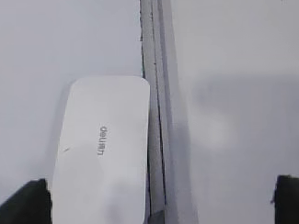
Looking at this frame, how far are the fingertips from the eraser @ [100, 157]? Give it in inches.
7.6
